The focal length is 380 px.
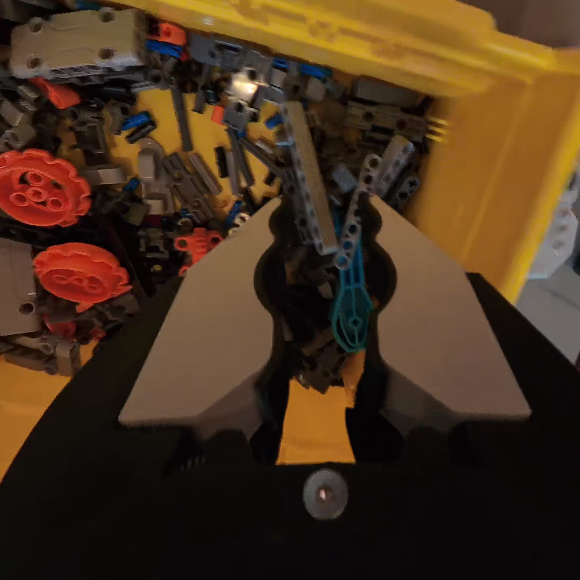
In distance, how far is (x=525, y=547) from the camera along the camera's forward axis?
0.05 m

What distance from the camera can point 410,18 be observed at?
82mm

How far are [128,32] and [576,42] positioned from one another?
207 mm

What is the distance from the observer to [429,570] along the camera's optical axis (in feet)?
0.16

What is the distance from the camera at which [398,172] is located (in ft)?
0.56

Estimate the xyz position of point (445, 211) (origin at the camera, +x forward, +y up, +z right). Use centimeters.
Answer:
(14.9, 3.4, 6.6)

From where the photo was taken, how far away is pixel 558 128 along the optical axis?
3.58 inches

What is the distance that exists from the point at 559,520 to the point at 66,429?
0.07 meters

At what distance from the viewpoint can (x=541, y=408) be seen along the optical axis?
6.4 centimetres

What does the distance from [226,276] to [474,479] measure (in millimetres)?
67

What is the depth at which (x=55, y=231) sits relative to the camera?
0.652ft

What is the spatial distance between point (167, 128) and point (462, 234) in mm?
151

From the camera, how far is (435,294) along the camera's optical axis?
8.6 cm

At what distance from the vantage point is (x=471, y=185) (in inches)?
5.19

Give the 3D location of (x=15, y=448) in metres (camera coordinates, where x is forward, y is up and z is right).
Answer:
(0.197, -0.066, -0.120)

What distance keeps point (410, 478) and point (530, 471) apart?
19 mm

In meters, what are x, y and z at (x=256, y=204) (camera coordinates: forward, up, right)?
(0.205, 0.050, -0.017)
